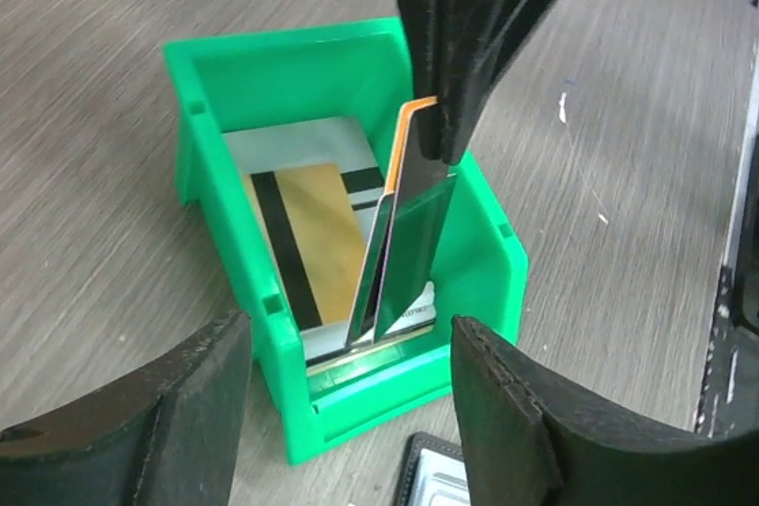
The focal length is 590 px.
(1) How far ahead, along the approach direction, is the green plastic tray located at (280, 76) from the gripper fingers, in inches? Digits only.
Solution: 6.5
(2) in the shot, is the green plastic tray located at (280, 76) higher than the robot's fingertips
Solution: yes
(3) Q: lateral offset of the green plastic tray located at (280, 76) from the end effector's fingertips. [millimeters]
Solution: left 35
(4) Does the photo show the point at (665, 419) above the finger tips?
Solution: no
